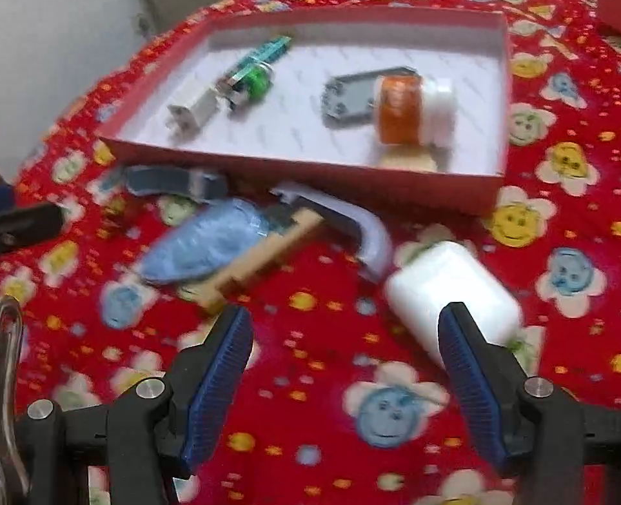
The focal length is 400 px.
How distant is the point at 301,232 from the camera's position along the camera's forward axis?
0.201 metres

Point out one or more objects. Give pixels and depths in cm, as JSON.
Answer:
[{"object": "white earbud case", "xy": [451, 291], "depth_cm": 15.8}, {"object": "orange jar", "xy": [411, 106], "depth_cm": 19.2}, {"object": "blue tape dispenser", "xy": [204, 249], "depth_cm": 21.5}]

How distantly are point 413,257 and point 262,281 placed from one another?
3.02 inches

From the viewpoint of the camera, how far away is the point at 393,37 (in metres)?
0.286

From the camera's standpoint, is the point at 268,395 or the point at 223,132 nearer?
the point at 268,395

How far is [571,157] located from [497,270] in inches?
3.56

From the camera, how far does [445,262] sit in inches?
6.52

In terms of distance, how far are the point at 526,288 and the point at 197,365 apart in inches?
5.80

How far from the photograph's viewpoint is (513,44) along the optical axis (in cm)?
26.7

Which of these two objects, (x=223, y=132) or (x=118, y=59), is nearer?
(x=223, y=132)

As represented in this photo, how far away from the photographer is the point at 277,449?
0.521 feet

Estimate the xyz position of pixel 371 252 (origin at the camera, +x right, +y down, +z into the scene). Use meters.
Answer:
(0.027, 0.000, 0.180)

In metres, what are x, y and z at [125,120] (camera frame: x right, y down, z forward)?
(-0.154, -0.102, 0.287)

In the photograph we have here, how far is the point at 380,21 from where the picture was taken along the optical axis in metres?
0.281

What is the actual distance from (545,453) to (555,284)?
0.423 feet

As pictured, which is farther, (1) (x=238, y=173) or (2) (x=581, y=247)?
(1) (x=238, y=173)

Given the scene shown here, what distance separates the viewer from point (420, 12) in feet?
0.858

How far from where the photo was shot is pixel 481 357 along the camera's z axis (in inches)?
3.43
